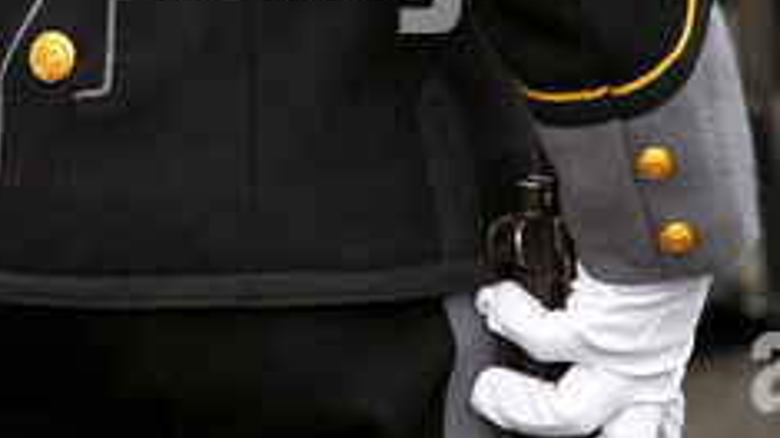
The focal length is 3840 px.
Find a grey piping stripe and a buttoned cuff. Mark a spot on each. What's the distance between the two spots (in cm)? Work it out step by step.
Grey piping stripe: at (21, 34), depth ≈ 222.1 cm
Buttoned cuff: at (665, 180), depth ≈ 218.4 cm
Difference in the image plane ≈ 37.8 cm
Depth difference = 222.1 − 218.4 = 3.7 cm
Total distance = √(difference in the image plane² + depth difference²) = √(37.8² + 3.7²) = 38.0 cm
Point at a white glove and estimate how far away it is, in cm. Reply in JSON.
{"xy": [599, 396], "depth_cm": 221.2}
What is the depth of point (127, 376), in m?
2.22
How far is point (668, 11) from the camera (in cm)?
217.6
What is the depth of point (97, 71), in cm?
220.8
